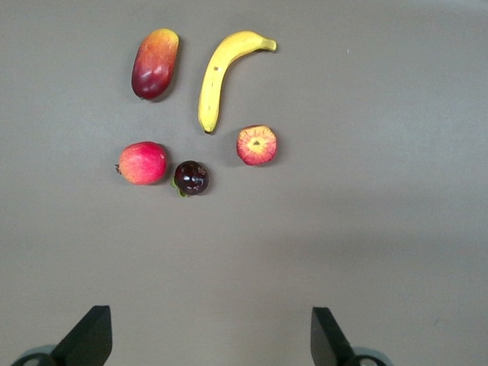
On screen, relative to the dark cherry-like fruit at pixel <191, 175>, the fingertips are lower.
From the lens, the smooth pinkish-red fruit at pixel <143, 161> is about 55.9cm away.
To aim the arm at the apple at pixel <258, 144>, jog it 5.1cm right and 11.3cm up.
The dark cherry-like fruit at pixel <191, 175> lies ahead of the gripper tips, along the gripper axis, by 42.0cm.
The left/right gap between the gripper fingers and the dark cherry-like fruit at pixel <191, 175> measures 6.0cm left.
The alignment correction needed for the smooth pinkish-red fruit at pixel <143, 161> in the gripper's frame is 13.7cm left and 8.5cm up.
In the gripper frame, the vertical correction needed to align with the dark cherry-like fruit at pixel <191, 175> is 6.1cm up.
